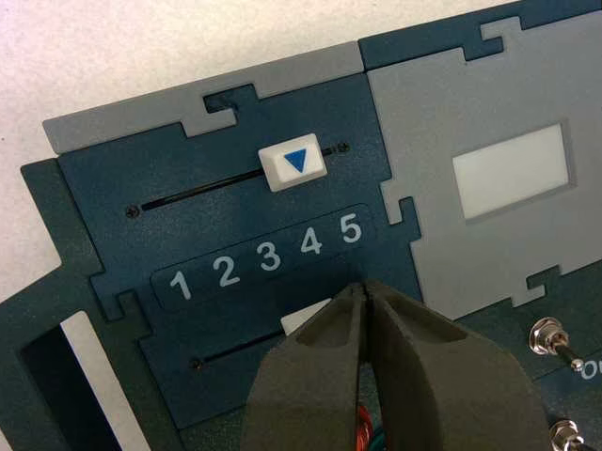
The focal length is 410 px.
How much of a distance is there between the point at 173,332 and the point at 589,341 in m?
0.174

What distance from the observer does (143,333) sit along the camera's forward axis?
0.452ft

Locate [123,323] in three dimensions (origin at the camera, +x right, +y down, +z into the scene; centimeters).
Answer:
(-5.7, 3.2, 13.6)

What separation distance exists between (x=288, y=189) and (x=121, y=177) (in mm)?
51

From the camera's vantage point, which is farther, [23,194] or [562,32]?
[23,194]

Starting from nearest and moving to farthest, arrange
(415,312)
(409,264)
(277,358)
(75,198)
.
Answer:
(277,358) → (415,312) → (75,198) → (409,264)

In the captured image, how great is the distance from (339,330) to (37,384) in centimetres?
10.4

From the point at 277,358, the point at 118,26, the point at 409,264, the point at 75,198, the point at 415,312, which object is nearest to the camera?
the point at 277,358

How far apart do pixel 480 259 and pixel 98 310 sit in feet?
0.447

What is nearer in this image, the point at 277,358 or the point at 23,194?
the point at 277,358

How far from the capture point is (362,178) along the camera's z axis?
0.463 feet

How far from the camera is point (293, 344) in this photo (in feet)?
0.291

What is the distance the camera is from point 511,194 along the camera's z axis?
0.499 ft

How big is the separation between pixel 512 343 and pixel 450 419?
0.116 m

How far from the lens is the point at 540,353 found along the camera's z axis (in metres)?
0.165

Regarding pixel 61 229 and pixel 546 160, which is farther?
pixel 546 160

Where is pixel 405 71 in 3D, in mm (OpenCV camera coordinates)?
(36, -53, 138)

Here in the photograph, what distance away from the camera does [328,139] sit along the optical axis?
0.137 metres

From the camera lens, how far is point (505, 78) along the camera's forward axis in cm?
14.4

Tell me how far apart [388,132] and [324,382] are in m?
0.094

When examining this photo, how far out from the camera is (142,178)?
130mm

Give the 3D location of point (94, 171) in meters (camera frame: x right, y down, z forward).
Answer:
(-0.062, -0.016, 0.128)

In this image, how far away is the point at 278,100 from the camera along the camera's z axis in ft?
0.435
